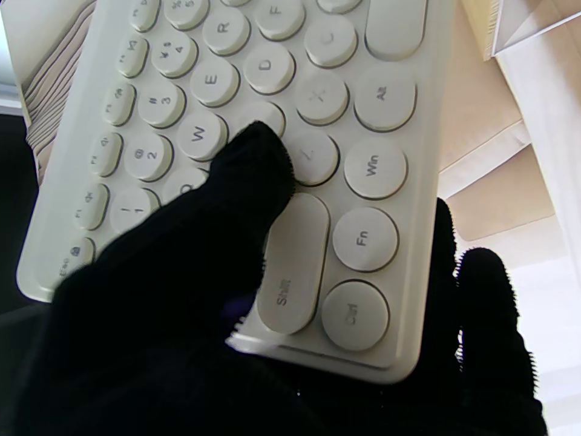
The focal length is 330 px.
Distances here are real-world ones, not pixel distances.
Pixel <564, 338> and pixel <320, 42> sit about 19.1 inches from each other.
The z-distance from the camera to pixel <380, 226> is 3.5 inches.
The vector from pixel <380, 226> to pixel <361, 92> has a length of 1.7 inches.
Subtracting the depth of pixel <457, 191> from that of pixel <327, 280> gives -13.3 inches.
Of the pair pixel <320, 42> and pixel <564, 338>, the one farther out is pixel <564, 338>.
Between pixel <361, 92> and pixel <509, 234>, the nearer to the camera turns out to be pixel <361, 92>.
